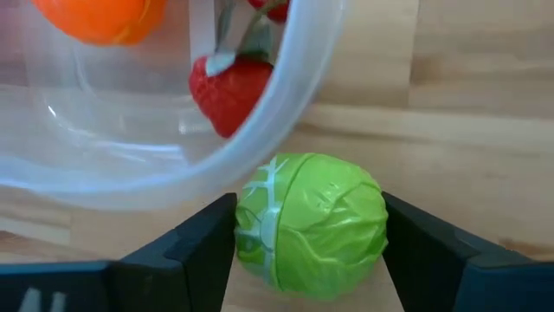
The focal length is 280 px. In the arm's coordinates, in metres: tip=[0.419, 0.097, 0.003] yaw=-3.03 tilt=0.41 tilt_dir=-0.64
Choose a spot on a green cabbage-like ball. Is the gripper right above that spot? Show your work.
Green cabbage-like ball: at (310, 232)
Where the gripper would land: (309, 206)
Error right in the picture ≈ 0.006 m
Error up in the picture ≈ 0.000 m
Picture right, in the arm's axes = (cos(yaw), sin(yaw)) = (cos(-3.03), sin(-3.03)) = (-0.994, -0.111)
Picture up, in the arm's axes = (-sin(yaw), cos(yaw)) = (0.111, -0.994)
Move = error right · picture right + error up · picture up = 0.006 · (-0.994, -0.111) + 0.000 · (0.111, -0.994) = (-0.006, -0.001) m
Goal = tip + move = (0.419, 0.097) + (-0.006, -0.001) = (0.413, 0.096) m
Distance to move = √((-0.006)² + (-0.001)²) = 0.006 m
Lined up (within 0.02 m)? 0.006 < 0.02, so yes
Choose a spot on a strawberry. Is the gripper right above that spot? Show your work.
Strawberry: at (228, 92)
Where the gripper would land: (309, 206)
Error right in the picture ≈ -0.031 m
Error up in the picture ≈ 0.044 m
Picture right, in the arm's axes = (cos(yaw), sin(yaw)) = (cos(-3.03), sin(-3.03)) = (-0.994, -0.111)
Picture up, in the arm's axes = (-sin(yaw), cos(yaw)) = (0.111, -0.994)
Move = error right · picture right + error up · picture up = -0.031 · (-0.994, -0.111) + 0.044 · (0.111, -0.994) = (0.036, -0.040) m
Goal = tip + move = (0.419, 0.097) + (0.036, -0.040) = (0.455, 0.057) m
Distance to move = √(0.036² + (-0.040)²) = 0.054 m
Lined up (within 0.02 m)? 0.054 ≥ 0.02, so no
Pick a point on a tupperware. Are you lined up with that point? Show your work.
Tupperware: at (112, 146)
Where the gripper would land: (309, 206)
Error right in the picture ≈ -0.104 m
Error up in the picture ≈ 0.022 m
Picture right, in the arm's axes = (cos(yaw), sin(yaw)) = (cos(-3.03), sin(-3.03)) = (-0.994, -0.111)
Picture up, in the arm's axes = (-sin(yaw), cos(yaw)) = (0.111, -0.994)
Move = error right · picture right + error up · picture up = -0.104 · (-0.994, -0.111) + 0.022 · (0.111, -0.994) = (0.106, -0.010) m
Goal = tip + move = (0.419, 0.097) + (0.106, -0.010) = (0.525, 0.087) m
Distance to move = √(0.106² + (-0.010)²) = 0.106 m
Lined up (within 0.02 m)? 0.106 ≥ 0.02, so no
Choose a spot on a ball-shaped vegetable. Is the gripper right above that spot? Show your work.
Ball-shaped vegetable: at (100, 22)
Where the gripper would land: (309, 206)
Error right in the picture ≈ -0.081 m
Error up in the picture ≈ 0.071 m
Picture right, in the arm's axes = (cos(yaw), sin(yaw)) = (cos(-3.03), sin(-3.03)) = (-0.994, -0.111)
Picture up, in the arm's axes = (-sin(yaw), cos(yaw)) = (0.111, -0.994)
Move = error right · picture right + error up · picture up = -0.081 · (-0.994, -0.111) + 0.071 · (0.111, -0.994) = (0.088, -0.062) m
Goal = tip + move = (0.419, 0.097) + (0.088, -0.062) = (0.507, 0.035) m
Distance to move = √(0.088² + (-0.062)²) = 0.108 m
Lined up (within 0.02 m)? 0.108 ≥ 0.02, so no
